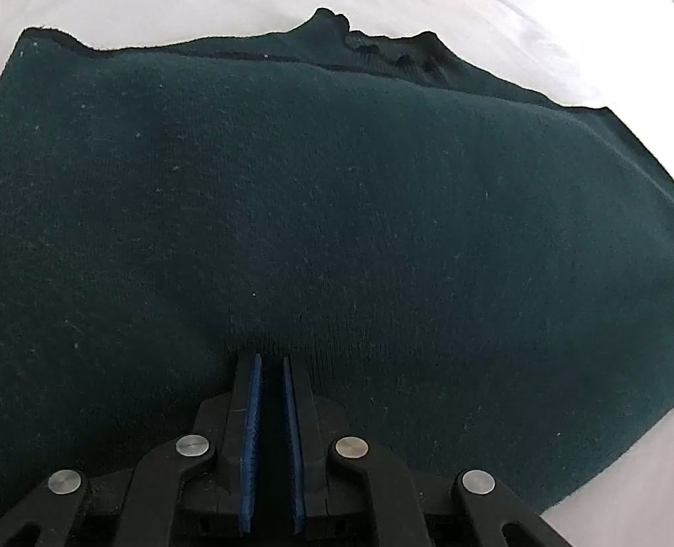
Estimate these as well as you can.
Could you estimate how far the spot at pixel (x=139, y=389) is from the camera, in metres?
=> 0.097
Depth difference? the spot at pixel (x=537, y=166) vs. the dark green knitted garment @ (x=282, y=200). (Unit: metres)
=> 0.062
quick q: the spot at pixel (x=202, y=129) under 0.3 m from the cam? (yes/no)
=> yes
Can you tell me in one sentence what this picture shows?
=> A black gripper with blue-lined fingers is positioned over a dark green piece of fabric spread on a pale surface.
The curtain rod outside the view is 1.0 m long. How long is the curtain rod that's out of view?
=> The curtain rod is 1.0 m long.
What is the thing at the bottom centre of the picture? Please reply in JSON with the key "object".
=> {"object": "black gripper with blue-lined fingers"}
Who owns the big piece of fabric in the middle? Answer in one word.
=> Unknown
